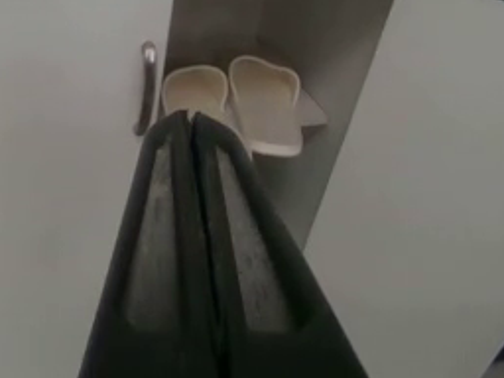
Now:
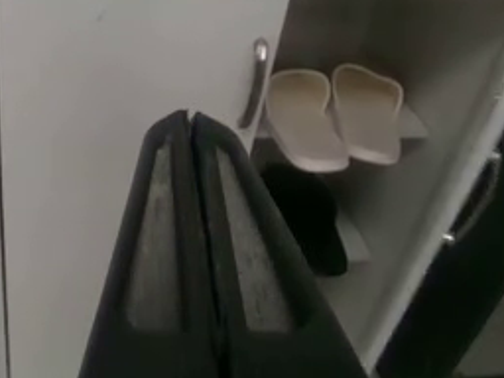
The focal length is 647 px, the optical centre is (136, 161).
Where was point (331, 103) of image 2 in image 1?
[230, 97]
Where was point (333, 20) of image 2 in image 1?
[227, 11]
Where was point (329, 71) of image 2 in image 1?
[225, 65]
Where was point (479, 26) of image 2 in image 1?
[365, 9]
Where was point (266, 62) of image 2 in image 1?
[156, 64]
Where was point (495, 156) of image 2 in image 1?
hidden
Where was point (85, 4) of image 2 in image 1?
out of view
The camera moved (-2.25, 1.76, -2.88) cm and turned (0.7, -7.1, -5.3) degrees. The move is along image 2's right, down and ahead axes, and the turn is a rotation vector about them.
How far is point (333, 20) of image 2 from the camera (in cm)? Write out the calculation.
Match in image 1: (227, 11)
Lens distortion: small
With the camera's turn undone = (227, 11) rotated by (-0.7, 7.1, 5.3) degrees = (324, 28)
Disparity in x = 324 - 333 = -9 px, too small to triangulate
Depth ~ 83.8 cm
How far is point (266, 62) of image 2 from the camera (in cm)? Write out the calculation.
Match in image 1: (156, 64)
Lens distortion: small
With the camera's turn undone = (156, 64) rotated by (-0.7, 7.1, 5.3) degrees = (245, 77)
Disparity in x = 245 - 266 = -21 px
Pixels from centre = 245 - 136 = 109 px
Depth = (focal length * move right - pixels from centre * move ahead) / disparity = (647 * (-2.25) - 109 * (-2.88)) / (-21) = (-1455.75 - (-313.92)) / (-21) = -1141.83 / (-21) = 54.4 cm
